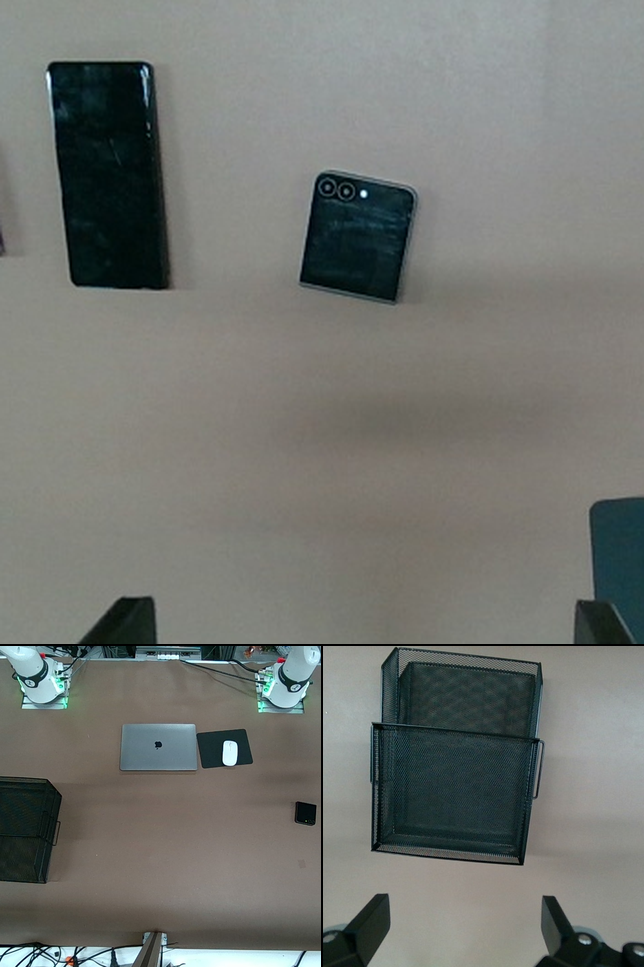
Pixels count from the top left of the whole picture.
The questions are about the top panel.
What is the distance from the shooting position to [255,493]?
58.5cm

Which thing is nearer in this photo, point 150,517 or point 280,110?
point 280,110

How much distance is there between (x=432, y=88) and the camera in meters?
0.479

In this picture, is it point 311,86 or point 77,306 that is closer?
point 311,86

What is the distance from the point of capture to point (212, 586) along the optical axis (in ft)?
2.022

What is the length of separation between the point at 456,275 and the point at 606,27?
0.191 metres

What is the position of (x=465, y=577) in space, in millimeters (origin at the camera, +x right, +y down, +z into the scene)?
(119, 212, 570)

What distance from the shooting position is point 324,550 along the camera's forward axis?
1.926 feet

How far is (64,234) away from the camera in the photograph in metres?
0.557

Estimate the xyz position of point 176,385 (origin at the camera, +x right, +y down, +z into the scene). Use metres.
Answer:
(-0.112, 0.050, 0.572)

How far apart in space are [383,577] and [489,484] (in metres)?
0.124

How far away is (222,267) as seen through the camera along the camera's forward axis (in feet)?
1.773

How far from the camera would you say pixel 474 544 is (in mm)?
561

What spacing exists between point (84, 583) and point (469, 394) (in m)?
0.377

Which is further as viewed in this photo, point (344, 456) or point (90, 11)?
point (344, 456)

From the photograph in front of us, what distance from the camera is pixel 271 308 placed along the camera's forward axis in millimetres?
542

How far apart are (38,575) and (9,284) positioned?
260 millimetres
